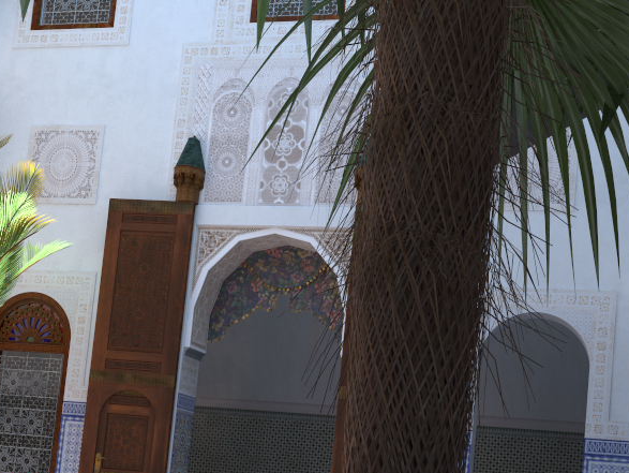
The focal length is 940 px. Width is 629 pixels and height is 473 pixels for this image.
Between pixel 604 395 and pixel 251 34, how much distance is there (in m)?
3.28

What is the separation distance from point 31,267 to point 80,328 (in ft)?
1.93

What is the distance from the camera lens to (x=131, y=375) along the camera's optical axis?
6007mm

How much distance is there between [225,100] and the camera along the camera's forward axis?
647cm

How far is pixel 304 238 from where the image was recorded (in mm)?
6047

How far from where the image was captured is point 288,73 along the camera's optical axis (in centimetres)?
638

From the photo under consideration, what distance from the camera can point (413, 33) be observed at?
106cm

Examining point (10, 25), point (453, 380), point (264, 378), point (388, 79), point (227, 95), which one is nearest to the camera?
point (453, 380)

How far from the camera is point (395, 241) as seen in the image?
101cm

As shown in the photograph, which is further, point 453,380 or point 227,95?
point 227,95

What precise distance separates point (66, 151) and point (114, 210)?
660 mm

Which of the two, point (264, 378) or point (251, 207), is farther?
point (264, 378)

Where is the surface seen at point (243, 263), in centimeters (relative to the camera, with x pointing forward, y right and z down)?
(641, -47, 18)

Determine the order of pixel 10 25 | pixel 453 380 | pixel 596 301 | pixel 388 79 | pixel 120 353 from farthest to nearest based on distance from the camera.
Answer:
pixel 10 25, pixel 120 353, pixel 596 301, pixel 388 79, pixel 453 380

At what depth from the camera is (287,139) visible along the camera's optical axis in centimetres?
626

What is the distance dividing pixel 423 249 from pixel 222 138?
549 cm

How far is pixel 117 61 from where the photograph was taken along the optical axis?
6.80 m

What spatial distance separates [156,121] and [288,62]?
3.18 ft

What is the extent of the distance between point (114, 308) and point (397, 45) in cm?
530

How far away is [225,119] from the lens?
643 cm

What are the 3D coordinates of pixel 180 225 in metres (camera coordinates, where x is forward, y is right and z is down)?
(6.22, -0.86, -0.06)

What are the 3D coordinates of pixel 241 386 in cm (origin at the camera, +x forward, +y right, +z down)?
(832, -65, 133)

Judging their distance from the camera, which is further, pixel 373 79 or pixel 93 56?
pixel 93 56
